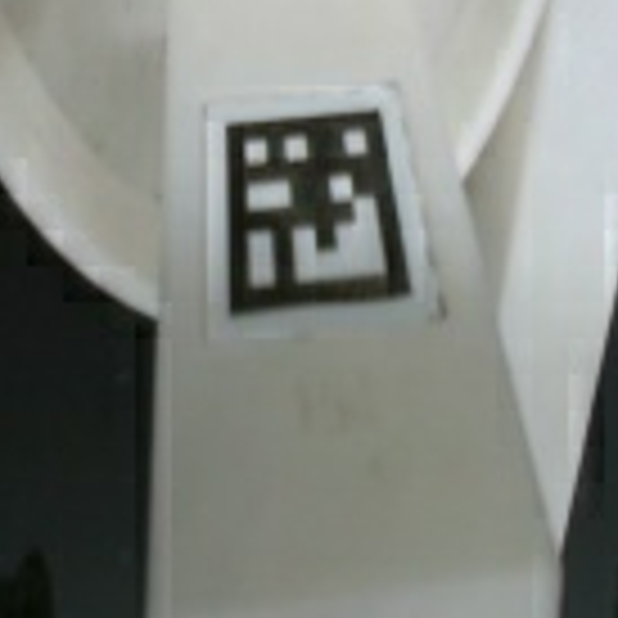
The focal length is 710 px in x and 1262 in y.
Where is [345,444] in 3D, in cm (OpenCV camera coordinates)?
(0.3, 0.7, 7.0)

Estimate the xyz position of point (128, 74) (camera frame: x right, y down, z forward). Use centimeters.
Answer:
(-3.3, -2.4, 12.8)

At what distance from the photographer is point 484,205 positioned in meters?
0.128

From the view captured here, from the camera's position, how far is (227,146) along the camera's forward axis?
9.0 centimetres

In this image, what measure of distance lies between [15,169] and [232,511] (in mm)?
63

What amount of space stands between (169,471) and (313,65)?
1.71 inches

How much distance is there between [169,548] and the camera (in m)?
0.064

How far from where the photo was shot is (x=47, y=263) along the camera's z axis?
0.146 metres

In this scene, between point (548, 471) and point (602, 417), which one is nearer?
point (548, 471)

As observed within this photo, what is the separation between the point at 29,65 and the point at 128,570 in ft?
0.247

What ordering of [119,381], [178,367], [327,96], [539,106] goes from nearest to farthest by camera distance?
[178,367], [327,96], [539,106], [119,381]

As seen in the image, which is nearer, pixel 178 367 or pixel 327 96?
pixel 178 367

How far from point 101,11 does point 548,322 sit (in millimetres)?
85

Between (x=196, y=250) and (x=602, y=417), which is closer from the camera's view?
(x=196, y=250)

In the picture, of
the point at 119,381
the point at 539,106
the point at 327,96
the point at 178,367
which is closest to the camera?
the point at 178,367

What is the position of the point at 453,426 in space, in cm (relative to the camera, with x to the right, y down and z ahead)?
(1.4, 0.6, 7.0)

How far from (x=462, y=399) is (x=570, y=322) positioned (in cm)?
6.5

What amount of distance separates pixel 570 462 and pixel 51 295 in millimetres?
105

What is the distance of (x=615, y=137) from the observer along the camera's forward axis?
0.392 ft

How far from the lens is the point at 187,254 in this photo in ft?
0.266

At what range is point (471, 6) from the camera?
0.123m

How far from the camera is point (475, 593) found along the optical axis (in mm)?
63

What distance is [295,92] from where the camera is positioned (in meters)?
0.095
